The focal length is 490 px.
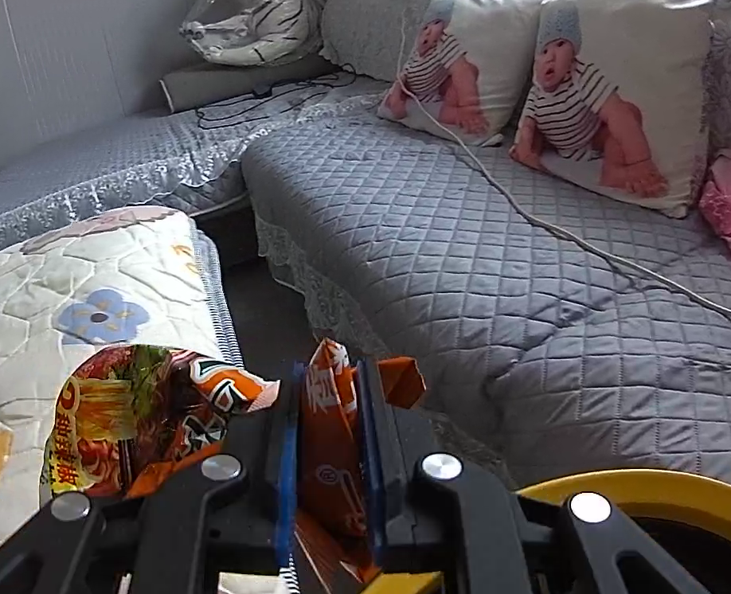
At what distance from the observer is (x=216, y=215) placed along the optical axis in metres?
1.280

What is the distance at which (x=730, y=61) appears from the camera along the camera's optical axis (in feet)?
1.921

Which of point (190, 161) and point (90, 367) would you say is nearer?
point (90, 367)

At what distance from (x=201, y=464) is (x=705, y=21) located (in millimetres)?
861

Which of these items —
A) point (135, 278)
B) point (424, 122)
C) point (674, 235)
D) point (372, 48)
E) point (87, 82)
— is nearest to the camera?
point (135, 278)

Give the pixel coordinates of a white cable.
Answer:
(564, 233)

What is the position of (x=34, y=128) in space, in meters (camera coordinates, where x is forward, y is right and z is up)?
(1.699, -1.453, 0.713)

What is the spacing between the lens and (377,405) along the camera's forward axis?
103 millimetres

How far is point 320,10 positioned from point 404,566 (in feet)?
7.123

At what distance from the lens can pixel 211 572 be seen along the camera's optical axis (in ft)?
0.208

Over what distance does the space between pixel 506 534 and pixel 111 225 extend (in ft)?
1.807

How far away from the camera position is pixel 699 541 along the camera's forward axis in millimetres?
193

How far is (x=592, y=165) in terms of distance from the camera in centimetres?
72.6

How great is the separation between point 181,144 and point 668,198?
3.931 feet

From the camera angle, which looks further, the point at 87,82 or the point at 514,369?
the point at 87,82

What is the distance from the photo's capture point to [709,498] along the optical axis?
0.193 meters

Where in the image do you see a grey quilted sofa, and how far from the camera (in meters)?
[490,288], 0.541 meters

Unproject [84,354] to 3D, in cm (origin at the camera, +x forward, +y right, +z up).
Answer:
(31.4, -20.3, -4.7)

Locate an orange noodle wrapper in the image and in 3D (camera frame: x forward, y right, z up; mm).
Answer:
(140, 416), at (135, -68, -38)

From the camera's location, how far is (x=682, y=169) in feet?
2.060
